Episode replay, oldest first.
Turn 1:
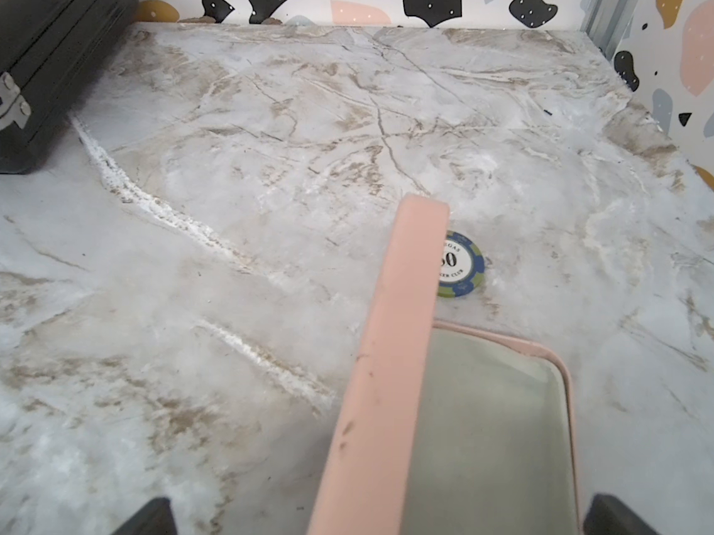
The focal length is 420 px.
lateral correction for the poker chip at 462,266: Right 38 mm
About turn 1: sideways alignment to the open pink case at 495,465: Right 40 mm
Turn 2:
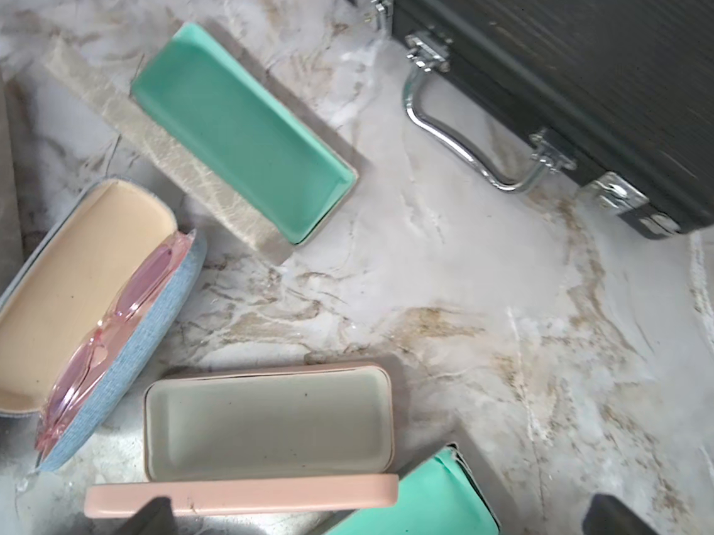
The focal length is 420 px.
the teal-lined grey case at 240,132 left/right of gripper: Left
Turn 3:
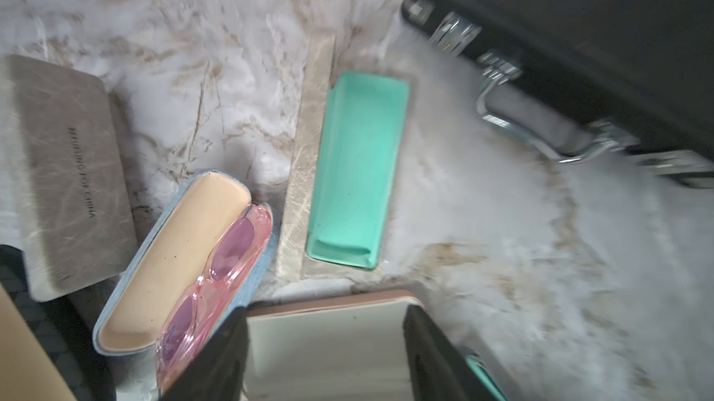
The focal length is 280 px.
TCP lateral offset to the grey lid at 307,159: Left 15 mm
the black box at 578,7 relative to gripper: Right 183 mm, up 95 mm, forward 169 mm
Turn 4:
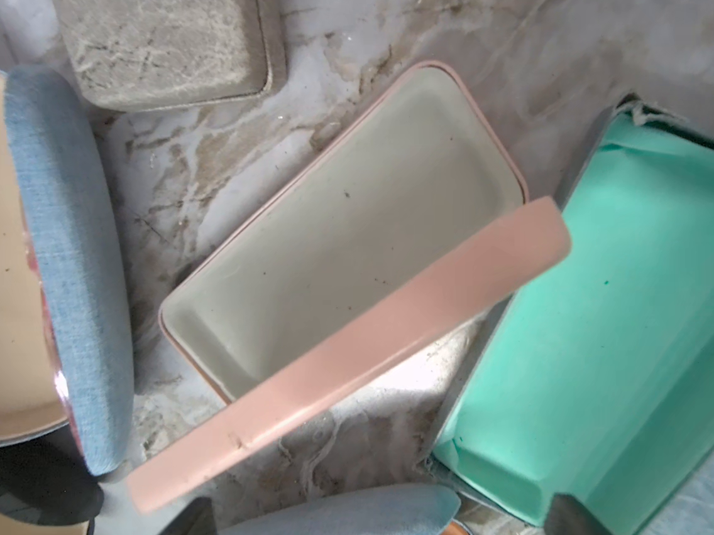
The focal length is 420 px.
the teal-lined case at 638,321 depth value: 171 mm
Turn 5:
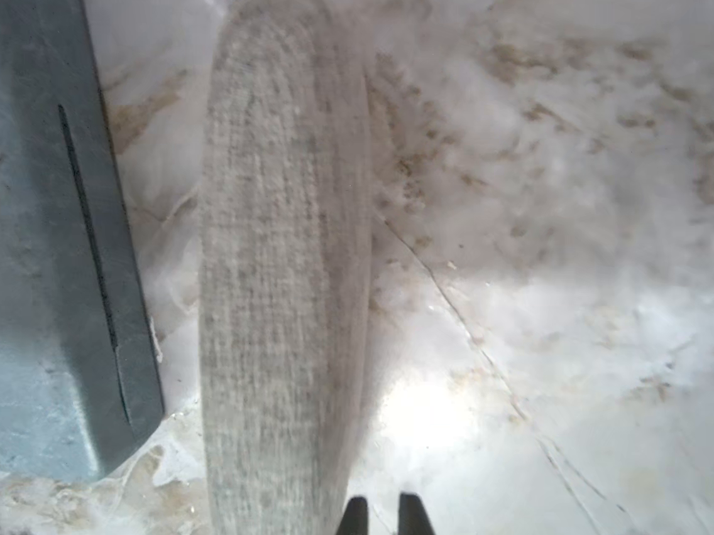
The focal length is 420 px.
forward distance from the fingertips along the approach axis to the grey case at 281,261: 12 mm
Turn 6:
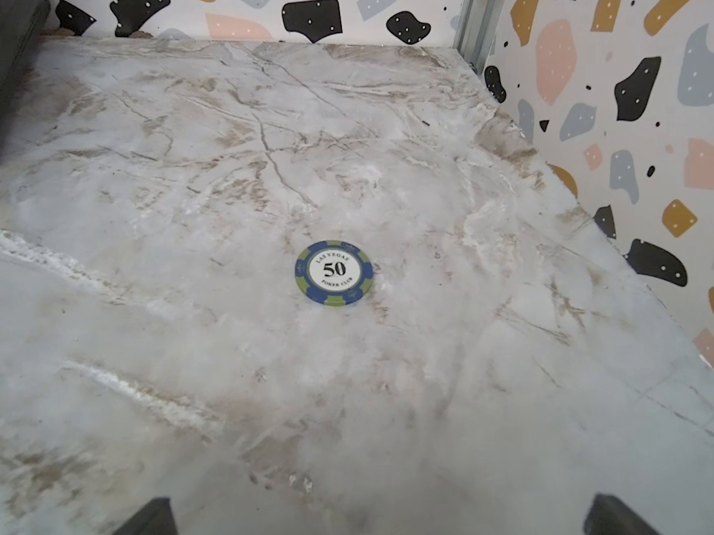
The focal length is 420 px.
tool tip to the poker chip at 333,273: 137 mm
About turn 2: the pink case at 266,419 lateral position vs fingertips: Left 84 mm
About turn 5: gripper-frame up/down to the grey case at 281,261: Up 54 mm
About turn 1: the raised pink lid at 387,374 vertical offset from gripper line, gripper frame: Up 33 mm
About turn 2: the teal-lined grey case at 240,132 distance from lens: 304 mm
